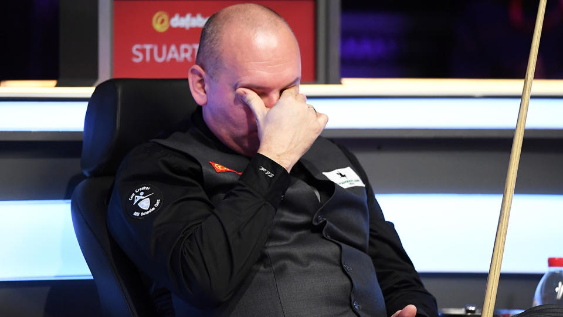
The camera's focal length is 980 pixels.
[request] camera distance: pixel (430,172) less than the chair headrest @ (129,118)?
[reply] No.
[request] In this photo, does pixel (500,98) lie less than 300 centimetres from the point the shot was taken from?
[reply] Yes.
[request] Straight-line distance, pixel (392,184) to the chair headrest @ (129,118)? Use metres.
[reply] That's roughly 0.702 metres.
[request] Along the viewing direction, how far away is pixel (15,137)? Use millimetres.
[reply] It's about 2042 millimetres away.
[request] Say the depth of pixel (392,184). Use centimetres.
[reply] It's roughly 220.2 centimetres from the lens.
